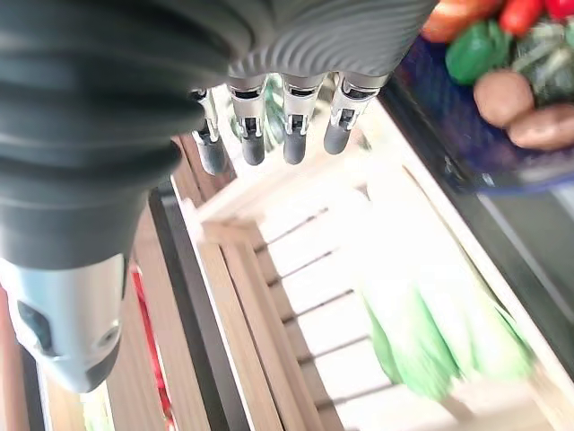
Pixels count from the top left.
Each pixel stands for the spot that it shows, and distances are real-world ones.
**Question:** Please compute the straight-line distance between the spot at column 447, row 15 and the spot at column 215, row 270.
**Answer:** about 56.4cm

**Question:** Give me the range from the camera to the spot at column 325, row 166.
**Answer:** about 47.7cm

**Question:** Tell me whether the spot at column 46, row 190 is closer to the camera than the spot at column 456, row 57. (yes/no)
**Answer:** yes

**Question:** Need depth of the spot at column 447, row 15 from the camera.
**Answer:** about 44.0cm

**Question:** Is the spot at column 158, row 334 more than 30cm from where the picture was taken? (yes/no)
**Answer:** yes

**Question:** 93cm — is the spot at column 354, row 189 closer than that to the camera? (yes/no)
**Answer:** yes

